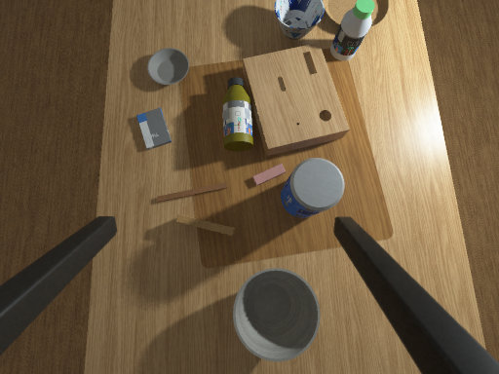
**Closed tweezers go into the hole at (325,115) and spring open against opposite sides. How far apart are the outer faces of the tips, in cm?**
2

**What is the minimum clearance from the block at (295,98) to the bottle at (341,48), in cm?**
4

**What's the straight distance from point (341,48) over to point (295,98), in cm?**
14

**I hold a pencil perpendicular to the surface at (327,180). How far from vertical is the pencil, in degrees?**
0

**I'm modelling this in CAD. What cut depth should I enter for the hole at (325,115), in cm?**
1

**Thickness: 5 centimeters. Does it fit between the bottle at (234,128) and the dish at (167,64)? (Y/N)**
Y

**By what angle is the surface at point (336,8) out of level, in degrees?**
0

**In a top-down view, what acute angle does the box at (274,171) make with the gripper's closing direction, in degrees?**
25

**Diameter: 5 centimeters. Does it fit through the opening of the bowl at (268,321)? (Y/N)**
Y

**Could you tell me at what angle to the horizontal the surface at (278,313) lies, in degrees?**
0

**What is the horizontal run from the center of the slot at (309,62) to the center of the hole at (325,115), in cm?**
10

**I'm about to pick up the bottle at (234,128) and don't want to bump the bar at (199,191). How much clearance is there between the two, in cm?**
6

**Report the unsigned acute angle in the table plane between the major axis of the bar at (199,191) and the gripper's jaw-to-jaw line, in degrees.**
12

